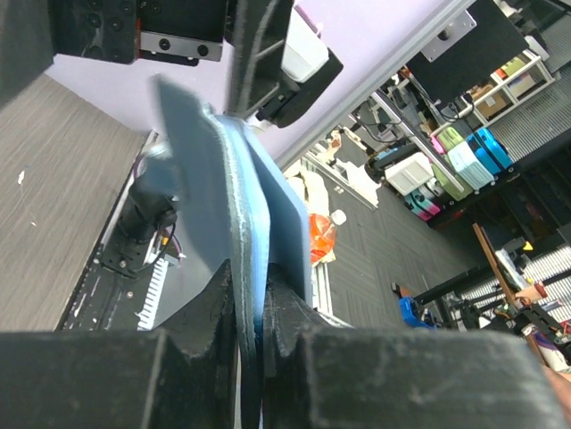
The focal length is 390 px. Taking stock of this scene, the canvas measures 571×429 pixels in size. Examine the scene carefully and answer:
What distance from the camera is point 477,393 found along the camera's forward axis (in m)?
0.03

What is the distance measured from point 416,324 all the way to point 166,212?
3026 millimetres

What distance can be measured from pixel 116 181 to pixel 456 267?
191.85 inches

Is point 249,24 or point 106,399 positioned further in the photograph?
point 249,24

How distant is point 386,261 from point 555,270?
1.48 metres

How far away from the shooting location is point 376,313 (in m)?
2.88

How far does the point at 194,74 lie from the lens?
80.0 cm

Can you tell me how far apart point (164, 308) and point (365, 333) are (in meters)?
0.67

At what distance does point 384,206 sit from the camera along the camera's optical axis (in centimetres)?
438.5

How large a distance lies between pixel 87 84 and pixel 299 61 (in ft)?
1.84

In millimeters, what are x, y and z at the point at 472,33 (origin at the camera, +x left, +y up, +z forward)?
(-403, 392, 867)

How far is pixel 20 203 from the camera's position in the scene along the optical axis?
56.5 centimetres

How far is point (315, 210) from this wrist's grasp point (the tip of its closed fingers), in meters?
0.90

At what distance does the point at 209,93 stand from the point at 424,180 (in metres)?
4.03

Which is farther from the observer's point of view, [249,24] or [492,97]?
[492,97]

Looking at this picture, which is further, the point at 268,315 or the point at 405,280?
the point at 405,280

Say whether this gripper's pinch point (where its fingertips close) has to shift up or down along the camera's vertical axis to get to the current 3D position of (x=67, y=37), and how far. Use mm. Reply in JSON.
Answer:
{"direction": "up", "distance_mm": 104}

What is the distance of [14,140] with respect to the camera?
2.030 ft

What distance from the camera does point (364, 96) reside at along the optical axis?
829 mm

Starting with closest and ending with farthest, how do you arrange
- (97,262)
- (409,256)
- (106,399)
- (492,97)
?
(106,399) → (97,262) → (409,256) → (492,97)

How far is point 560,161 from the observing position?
4.57 m

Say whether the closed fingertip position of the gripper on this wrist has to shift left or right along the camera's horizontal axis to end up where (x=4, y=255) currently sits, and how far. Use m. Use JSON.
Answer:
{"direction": "left", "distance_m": 0.381}

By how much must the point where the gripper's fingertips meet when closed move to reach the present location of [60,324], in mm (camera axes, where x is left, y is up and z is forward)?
(303, -137, 367)

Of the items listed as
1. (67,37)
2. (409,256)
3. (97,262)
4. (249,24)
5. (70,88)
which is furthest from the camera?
(409,256)

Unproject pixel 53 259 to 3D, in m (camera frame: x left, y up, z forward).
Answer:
(0.353, -0.069, 0.556)

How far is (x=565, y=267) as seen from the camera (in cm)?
356.0

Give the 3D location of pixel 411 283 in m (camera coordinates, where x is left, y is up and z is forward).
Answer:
(-1.159, -0.640, 3.665)
